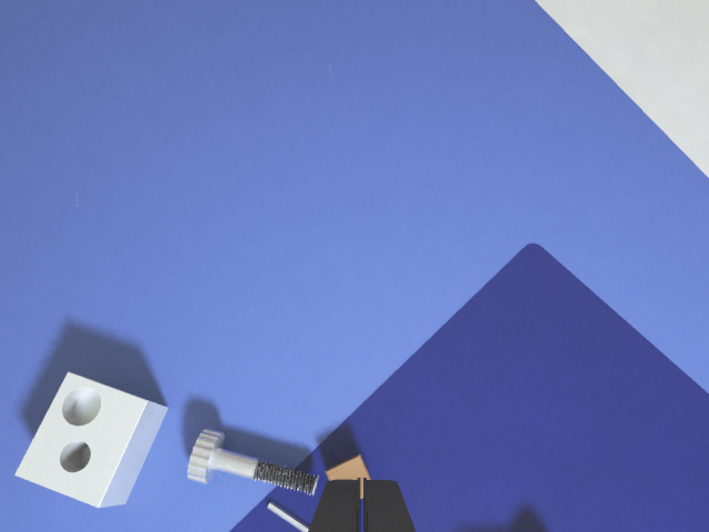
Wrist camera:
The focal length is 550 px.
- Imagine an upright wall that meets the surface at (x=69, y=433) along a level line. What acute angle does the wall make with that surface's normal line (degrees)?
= 0
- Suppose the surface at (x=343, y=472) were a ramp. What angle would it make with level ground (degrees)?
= 0
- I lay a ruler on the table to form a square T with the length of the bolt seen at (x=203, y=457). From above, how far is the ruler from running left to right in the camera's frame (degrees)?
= 77
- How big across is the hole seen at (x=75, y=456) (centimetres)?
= 2.2
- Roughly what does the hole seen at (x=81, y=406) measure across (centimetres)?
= 2.8
